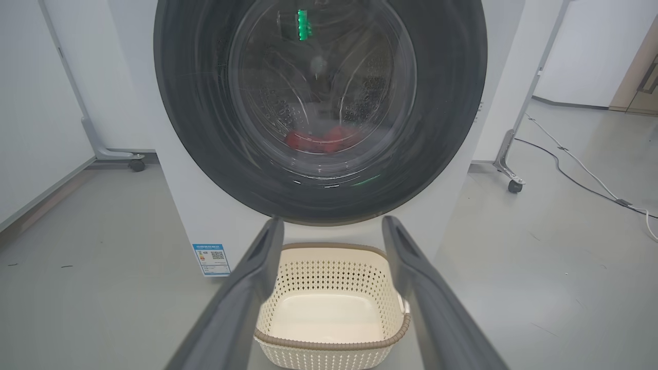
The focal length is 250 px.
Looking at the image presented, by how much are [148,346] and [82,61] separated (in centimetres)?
93.3

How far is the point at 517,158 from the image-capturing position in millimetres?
1311

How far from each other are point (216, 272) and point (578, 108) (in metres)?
3.452

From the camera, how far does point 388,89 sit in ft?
1.346

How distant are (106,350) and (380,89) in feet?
2.285

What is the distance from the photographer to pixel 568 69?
2276 millimetres

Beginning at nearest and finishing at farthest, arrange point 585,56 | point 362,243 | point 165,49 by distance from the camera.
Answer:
point 165,49 < point 362,243 < point 585,56

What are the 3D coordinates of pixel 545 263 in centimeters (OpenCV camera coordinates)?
(61.5, 23.5, 69.5)

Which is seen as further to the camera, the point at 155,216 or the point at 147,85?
the point at 155,216

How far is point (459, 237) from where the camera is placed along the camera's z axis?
77.2cm

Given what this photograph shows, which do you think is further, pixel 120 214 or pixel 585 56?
pixel 585 56

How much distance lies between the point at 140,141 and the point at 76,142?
19.8cm

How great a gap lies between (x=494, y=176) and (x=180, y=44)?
4.133 ft

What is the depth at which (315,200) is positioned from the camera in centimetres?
44.0

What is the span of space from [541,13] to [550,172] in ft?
2.475

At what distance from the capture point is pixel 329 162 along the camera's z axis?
18.44 inches

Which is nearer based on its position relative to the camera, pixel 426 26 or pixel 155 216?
pixel 426 26

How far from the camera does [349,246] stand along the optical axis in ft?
1.720

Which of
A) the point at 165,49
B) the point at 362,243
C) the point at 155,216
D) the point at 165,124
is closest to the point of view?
the point at 165,49

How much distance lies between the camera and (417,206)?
49.8cm

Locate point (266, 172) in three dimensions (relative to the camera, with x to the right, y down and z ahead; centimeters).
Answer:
(-10.7, -1.3, 42.5)

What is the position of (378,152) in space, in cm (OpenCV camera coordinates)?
(8.6, -4.9, 44.4)

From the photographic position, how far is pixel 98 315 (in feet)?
1.656
